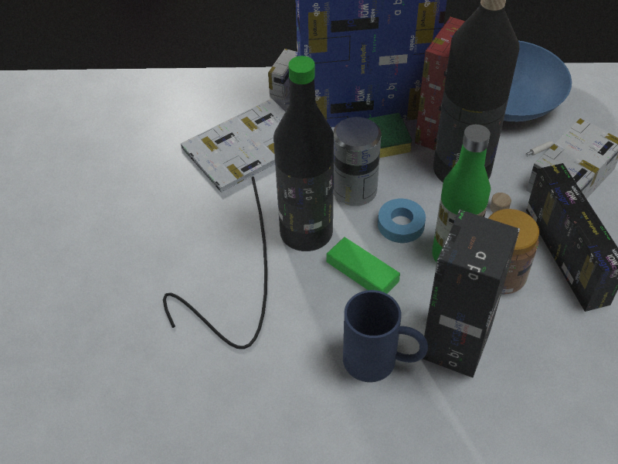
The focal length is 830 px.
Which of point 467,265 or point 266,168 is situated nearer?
point 467,265

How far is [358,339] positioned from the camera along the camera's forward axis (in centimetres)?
95.9

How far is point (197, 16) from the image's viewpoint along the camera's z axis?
2602mm

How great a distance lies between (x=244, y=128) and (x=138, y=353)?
1.364ft

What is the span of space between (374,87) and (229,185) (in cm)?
26.5

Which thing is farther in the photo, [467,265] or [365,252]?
[365,252]

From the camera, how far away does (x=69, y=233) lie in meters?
1.186

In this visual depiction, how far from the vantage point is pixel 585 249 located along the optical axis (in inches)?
41.21

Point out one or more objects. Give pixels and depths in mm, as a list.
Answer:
- bottle (477, 83): 1071 mm
- can (356, 161): 1131 mm
- box (467, 291): 905 mm
- block (362, 267): 1112 mm

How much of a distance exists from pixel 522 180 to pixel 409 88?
220mm

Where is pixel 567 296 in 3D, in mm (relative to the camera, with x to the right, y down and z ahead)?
(344, 86, 1104)

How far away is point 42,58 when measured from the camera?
2485 mm

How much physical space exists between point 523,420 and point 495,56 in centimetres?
45.0

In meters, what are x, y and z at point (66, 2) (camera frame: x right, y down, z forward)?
(-0.780, -0.735, 2.659)

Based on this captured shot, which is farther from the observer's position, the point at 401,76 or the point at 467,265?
the point at 401,76

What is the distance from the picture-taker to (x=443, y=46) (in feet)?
3.786

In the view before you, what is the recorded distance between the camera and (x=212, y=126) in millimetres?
1320

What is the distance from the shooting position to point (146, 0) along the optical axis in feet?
8.728
